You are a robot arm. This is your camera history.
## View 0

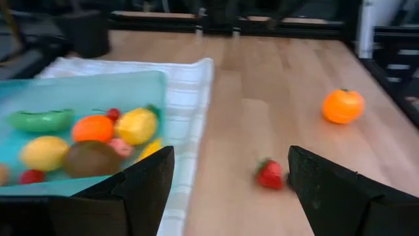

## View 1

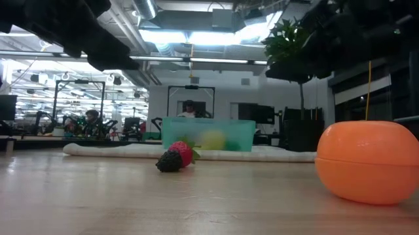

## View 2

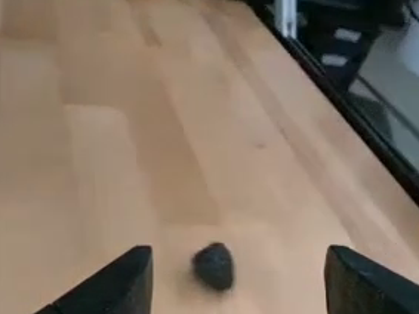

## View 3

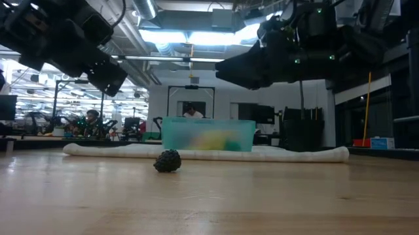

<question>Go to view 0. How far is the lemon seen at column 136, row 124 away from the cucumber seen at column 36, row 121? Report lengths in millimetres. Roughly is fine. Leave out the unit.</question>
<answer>155</answer>
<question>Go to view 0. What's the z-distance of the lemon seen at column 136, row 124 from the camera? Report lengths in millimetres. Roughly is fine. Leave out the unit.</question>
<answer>274</answer>
